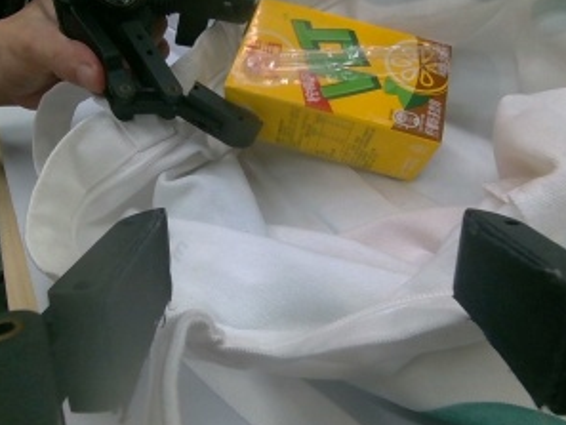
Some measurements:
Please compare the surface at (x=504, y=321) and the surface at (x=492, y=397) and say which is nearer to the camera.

surface at (x=504, y=321)

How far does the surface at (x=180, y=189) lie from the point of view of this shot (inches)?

8.1

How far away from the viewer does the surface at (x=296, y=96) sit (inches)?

7.8

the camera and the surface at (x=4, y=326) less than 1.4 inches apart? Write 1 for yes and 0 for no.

0

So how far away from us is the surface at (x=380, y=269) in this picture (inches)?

6.5

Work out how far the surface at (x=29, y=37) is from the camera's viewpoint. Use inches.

8.7

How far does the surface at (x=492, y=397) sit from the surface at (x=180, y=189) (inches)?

6.1

